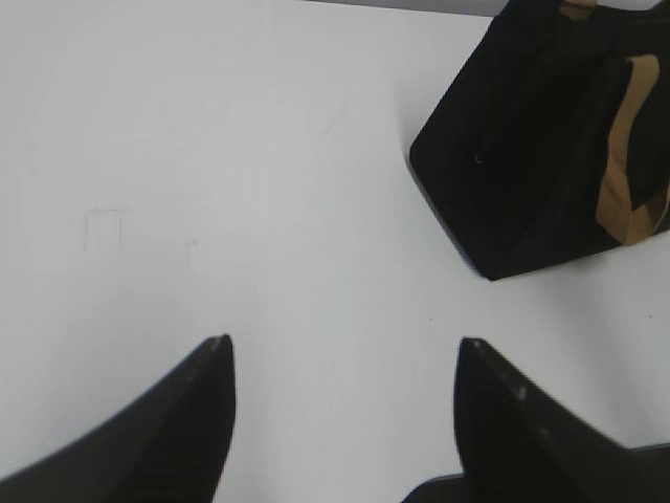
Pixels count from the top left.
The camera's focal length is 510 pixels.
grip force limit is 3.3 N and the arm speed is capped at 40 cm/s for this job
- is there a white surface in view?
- yes, a plain white surface fills most of the picture.
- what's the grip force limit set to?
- the grip force limit is 3.3 N.
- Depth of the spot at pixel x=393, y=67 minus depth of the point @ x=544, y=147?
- Taking the point @ x=544, y=147 as the reference, the spot at pixel x=393, y=67 is farther away by 0.233 metres.
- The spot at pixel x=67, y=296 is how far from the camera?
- From the lens, the spot at pixel x=67, y=296 is about 0.328 metres away.
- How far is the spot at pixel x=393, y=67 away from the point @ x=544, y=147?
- The actual distance between the spot at pixel x=393, y=67 and the point @ x=544, y=147 is close to 0.273 metres.
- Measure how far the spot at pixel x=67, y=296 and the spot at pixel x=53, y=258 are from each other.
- The segment joining the spot at pixel x=67, y=296 and the spot at pixel x=53, y=258 has a length of 0.032 metres.
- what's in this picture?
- a mostly bare white surface with a black item with tan strap-like parts at the upper right, and dark gripper fingers along the bottom edge.
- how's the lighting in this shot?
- bright and fairly even
